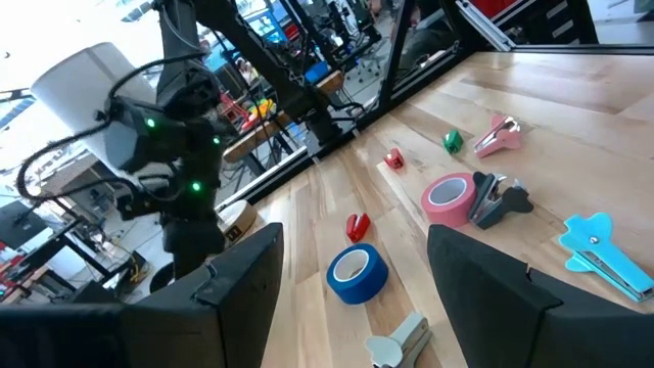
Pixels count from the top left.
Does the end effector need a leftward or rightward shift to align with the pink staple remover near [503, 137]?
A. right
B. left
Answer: A. right
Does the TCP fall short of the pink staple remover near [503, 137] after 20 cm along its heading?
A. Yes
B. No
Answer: A. Yes
